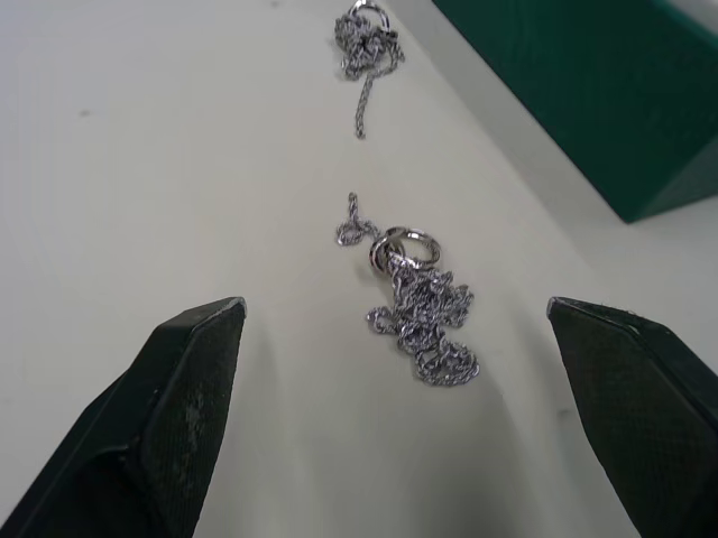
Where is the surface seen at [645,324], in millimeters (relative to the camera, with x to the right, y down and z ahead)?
(50, 9, 75)

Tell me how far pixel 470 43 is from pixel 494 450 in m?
0.181

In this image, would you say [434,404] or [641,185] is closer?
[434,404]

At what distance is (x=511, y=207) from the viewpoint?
6.09 inches

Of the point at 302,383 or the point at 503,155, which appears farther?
the point at 503,155

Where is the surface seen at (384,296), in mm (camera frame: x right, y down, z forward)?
(8, 8, 133)

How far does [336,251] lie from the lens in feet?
0.459

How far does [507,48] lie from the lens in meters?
0.186

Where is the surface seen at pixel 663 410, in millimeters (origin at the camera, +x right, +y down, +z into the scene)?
(45, 21, 64)

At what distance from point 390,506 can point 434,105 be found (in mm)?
148

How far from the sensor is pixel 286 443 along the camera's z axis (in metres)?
0.109

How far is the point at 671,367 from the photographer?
0.214 ft

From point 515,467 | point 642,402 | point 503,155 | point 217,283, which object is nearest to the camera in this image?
point 642,402

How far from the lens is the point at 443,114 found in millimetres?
180

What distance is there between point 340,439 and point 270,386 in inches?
0.90

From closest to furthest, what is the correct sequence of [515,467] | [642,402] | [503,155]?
1. [642,402]
2. [515,467]
3. [503,155]

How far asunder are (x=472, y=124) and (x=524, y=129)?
2.1cm

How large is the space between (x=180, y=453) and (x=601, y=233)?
0.146m

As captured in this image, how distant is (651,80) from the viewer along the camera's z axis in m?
0.131

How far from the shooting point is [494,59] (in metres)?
0.196

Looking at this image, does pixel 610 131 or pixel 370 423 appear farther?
pixel 610 131

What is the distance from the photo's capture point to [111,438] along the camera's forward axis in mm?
55

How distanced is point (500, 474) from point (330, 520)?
4.3cm
